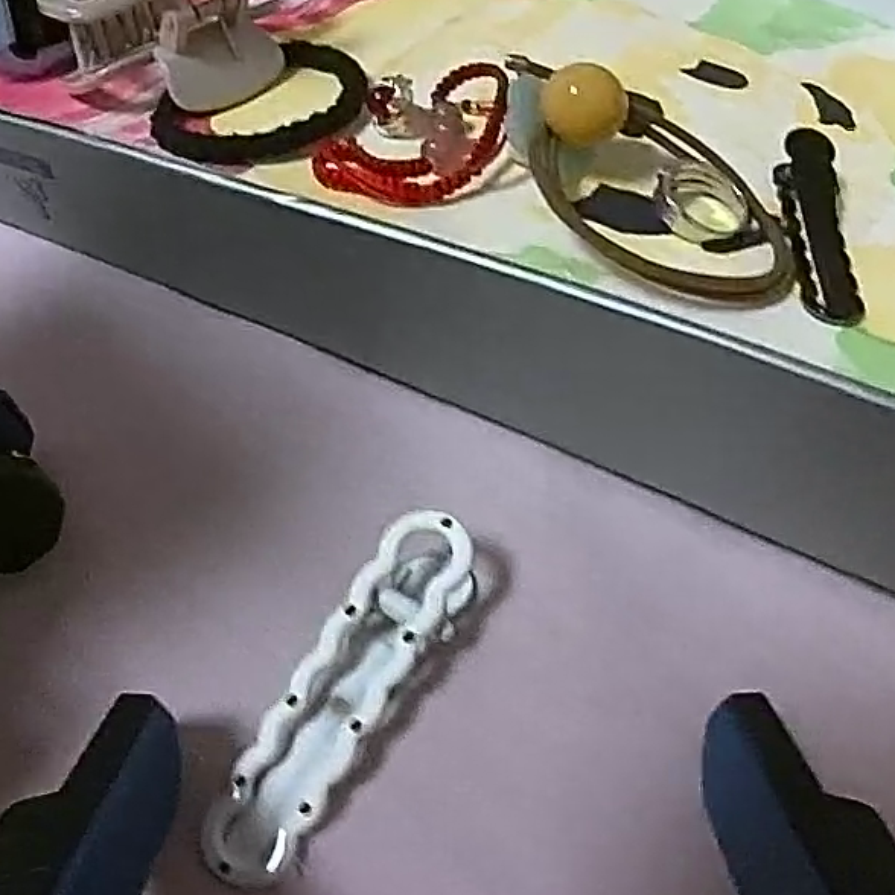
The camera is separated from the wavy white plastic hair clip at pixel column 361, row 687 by 13 cm.
